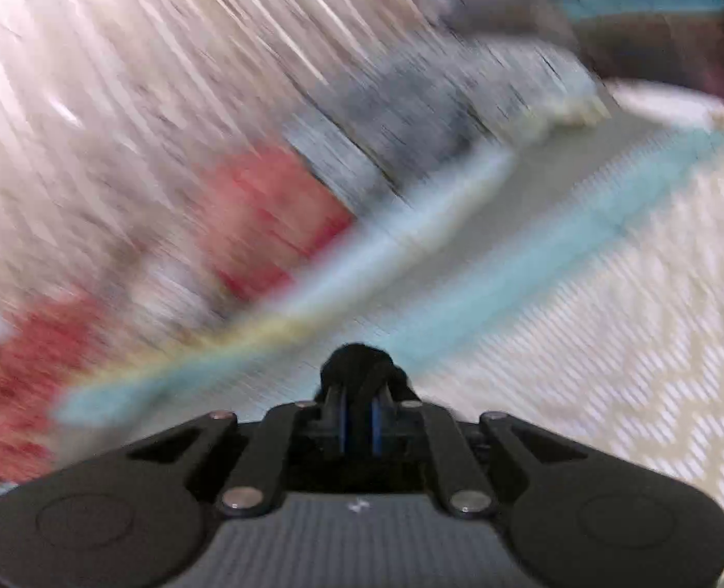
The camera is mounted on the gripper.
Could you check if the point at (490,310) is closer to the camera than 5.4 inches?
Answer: Nope.
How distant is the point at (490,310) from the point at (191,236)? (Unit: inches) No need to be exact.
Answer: Approx. 21 inches.
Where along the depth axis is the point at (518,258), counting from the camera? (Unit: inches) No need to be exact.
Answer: Approx. 13 inches.
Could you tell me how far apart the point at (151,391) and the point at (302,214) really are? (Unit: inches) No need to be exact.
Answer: Approx. 16 inches.
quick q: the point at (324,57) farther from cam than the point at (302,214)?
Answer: Yep.
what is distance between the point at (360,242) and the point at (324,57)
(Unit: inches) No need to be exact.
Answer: Approx. 33 inches.
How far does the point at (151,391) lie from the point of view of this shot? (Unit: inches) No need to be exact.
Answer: Approx. 23 inches.
